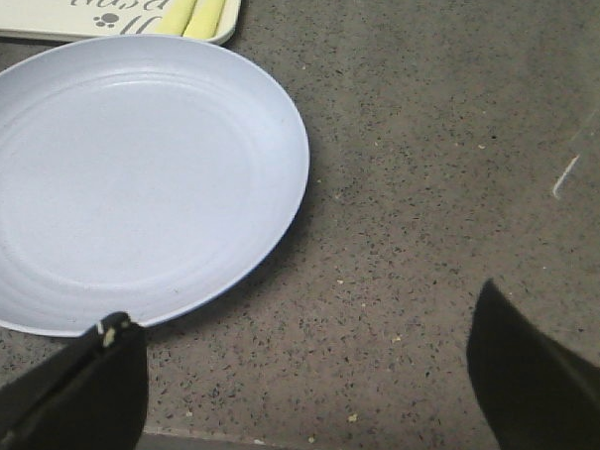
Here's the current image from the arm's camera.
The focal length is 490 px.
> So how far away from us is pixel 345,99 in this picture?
Somewhere near 36.3 cm.
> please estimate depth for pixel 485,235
30.2 cm or so.
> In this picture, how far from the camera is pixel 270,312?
It's roughly 26.9 cm from the lens.
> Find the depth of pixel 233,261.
Depth: 27.5 cm.
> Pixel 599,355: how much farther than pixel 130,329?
Roughly 15.8 cm farther from the camera.
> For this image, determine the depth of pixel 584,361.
I'd estimate 8.8 cm.
